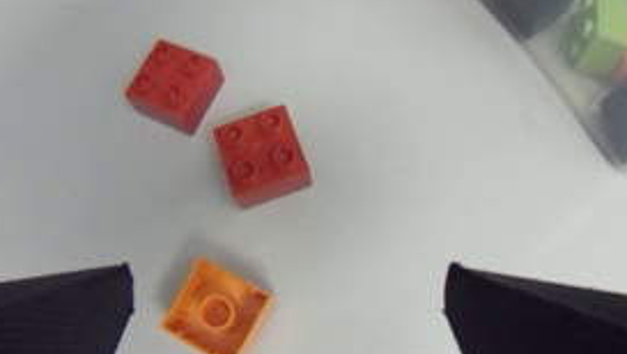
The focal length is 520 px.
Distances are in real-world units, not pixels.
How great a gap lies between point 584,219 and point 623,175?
0.106 feet

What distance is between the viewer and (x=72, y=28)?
0.836 feet

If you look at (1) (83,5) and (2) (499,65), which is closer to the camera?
(2) (499,65)

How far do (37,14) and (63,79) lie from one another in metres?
0.053

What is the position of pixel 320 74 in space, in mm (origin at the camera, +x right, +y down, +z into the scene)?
(3, -47, 238)

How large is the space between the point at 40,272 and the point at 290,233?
117 mm

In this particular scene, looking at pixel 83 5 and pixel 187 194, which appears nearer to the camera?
pixel 187 194

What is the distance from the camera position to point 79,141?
233mm

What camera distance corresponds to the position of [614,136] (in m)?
0.203

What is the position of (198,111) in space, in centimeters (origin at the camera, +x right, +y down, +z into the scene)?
(-5.1, -2.9, 22.5)

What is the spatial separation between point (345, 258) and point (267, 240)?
0.033m

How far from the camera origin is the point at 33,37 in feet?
0.836

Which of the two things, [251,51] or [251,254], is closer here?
[251,254]

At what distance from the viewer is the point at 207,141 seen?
23.0 cm

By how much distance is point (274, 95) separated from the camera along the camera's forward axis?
0.235 metres

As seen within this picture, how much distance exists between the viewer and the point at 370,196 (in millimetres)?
219

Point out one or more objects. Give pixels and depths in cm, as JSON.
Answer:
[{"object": "orange square duplo brick", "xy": [219, 309], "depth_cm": 19.2}]

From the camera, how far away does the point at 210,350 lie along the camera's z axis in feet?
0.606
